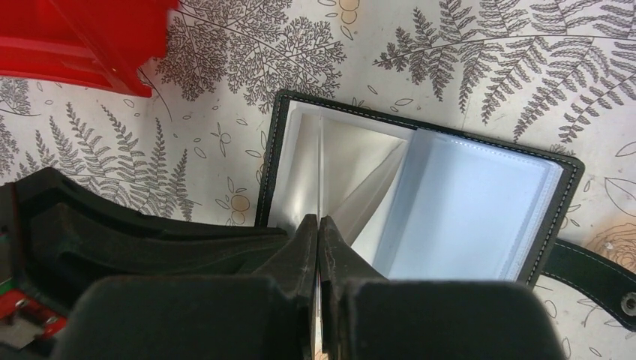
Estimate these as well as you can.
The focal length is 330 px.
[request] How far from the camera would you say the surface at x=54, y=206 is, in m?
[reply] 0.112 m
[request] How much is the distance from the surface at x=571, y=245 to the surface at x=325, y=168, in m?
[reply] 0.132 m
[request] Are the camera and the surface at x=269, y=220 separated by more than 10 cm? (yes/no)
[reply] yes
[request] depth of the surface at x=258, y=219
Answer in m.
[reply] 0.200 m
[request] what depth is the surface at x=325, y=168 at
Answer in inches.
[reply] 7.1 in
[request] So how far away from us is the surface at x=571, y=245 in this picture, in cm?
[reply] 16.3 cm
